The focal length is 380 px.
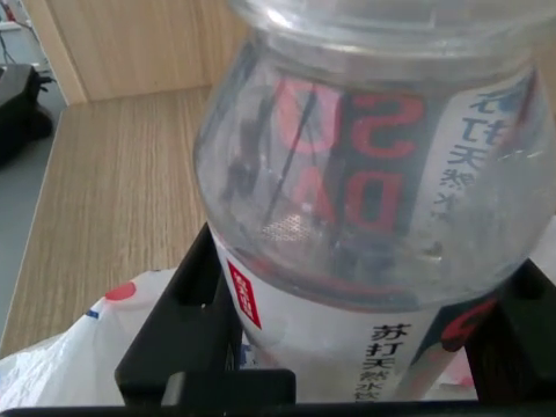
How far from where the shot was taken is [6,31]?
6.970ft

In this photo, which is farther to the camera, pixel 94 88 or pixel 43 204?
pixel 94 88

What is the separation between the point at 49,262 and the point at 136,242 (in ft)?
0.174

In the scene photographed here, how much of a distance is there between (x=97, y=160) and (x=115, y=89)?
10.9 cm

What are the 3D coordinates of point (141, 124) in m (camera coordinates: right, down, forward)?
(-0.130, -0.081, 0.374)

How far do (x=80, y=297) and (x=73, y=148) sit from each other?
164 mm

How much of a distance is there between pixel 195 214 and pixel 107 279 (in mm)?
73

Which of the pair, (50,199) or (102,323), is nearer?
(102,323)

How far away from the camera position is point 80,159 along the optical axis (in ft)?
1.099

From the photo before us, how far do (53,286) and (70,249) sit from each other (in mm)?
29

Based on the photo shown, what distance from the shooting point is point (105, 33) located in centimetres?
36.6

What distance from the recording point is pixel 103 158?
0.336 metres

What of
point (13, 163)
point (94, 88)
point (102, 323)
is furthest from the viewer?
point (13, 163)

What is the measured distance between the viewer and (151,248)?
262 millimetres

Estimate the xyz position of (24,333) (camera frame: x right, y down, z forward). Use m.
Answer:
(-0.139, 0.069, 0.220)

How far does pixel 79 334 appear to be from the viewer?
110 millimetres

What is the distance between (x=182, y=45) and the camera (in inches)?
15.22

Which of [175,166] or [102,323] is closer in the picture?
[102,323]

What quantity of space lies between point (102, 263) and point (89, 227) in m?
0.037

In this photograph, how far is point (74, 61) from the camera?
1.243 ft

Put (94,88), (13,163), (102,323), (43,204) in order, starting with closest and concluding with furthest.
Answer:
(102,323) < (43,204) < (94,88) < (13,163)

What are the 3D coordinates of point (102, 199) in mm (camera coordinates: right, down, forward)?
(-133, -7, 299)

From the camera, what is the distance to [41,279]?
246 mm
